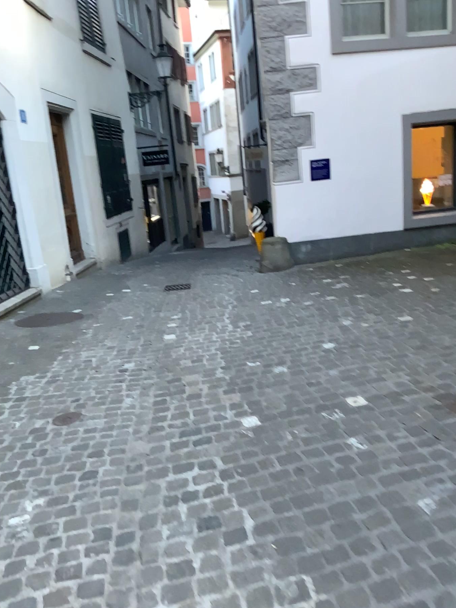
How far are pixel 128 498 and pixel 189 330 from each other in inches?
102

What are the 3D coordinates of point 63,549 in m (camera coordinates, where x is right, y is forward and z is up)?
(-0.62, 2.04, -0.92)

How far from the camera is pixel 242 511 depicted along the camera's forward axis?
7.00 feet

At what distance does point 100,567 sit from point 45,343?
3.16 m

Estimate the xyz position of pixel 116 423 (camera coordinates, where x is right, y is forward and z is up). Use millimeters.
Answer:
(-638, 3084, -683)

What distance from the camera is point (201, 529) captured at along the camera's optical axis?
81.5 inches

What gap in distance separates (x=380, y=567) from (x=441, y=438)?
2.88 ft

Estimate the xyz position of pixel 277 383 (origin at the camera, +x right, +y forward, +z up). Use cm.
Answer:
(31, 336, -50)

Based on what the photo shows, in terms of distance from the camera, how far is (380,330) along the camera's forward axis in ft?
13.4

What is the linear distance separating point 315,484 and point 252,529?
1.18 feet

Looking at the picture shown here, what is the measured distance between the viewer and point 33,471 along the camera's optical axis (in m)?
2.63

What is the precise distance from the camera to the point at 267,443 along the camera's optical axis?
263 centimetres

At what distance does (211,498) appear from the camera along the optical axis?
2253mm

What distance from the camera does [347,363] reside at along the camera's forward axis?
3.52 metres

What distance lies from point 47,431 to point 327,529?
69.4 inches

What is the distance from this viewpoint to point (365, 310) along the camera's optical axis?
15.4 feet

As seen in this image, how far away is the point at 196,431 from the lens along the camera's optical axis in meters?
2.88

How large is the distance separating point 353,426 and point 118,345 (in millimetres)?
2481
